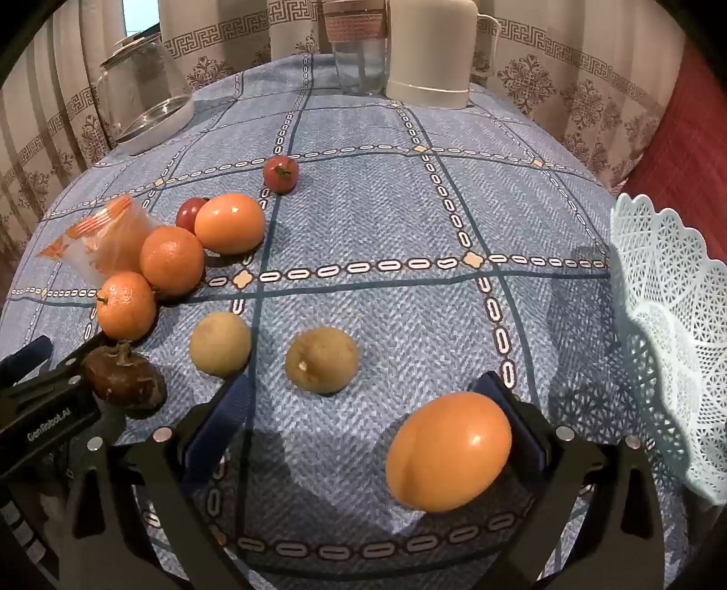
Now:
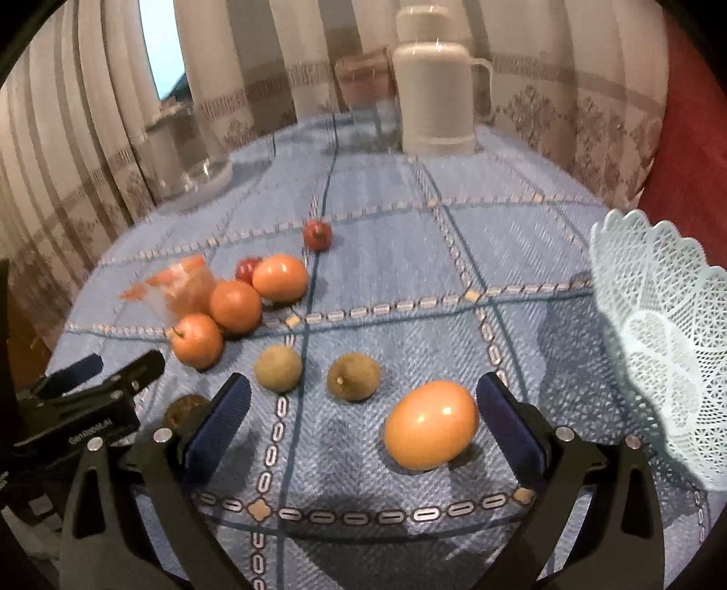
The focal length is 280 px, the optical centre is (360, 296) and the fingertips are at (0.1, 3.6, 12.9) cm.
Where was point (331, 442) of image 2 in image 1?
[294, 450]
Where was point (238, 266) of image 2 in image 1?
[181, 209]
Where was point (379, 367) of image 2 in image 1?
[356, 348]
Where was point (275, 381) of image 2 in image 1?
[214, 362]
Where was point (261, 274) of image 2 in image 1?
[205, 217]
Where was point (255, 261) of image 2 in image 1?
[201, 202]
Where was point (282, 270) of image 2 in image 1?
[232, 213]
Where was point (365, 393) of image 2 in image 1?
[338, 384]
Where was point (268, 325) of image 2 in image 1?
[211, 284]
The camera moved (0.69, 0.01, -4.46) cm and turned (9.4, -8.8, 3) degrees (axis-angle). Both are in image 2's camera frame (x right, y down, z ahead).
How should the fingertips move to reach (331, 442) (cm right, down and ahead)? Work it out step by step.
In image 1: (294, 450)
Lens distortion: noticeable, but triangulation still works here
With the camera's turn undone = (294, 450) rotated by (-9.4, 8.8, -3) degrees = (343, 514)
Disparity in y = 514 - 442 = 72 px
Pixels from centre = 514 - 296 = 218 px
Depth = (focal length × move down - pixels from centre × move ahead) / disparity = (280 × 0.01 - 218 × (-4.46)) / 72 = (2.8 - (-972.28)) / 72 = 975.08 / 72 = 13.5 cm
Right of the camera ≈ -1.6 cm
Down from the camera ≈ 7.8 cm
From the fingertips = (right, down, depth) - fingertips = (-1.6, 7.8, 13.5) - (0.1, 3.6, 12.9) = (-1.7, 4.2, 0.6) cm
Between the fingers? no
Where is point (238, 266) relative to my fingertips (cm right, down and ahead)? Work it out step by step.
In image 1: (181, 209)
Lens distortion: too large to triangulate
Depth ≈ 21.3 cm
Right of the camera ≈ -9.9 cm
Down from the camera ≈ -2.5 cm
From the fingertips = (right, down, depth) - fingertips = (-9.9, -2.5, 21.3) - (0.1, 3.6, 12.9) = (-10.0, -6.1, 8.4) cm
Between the fingers? no
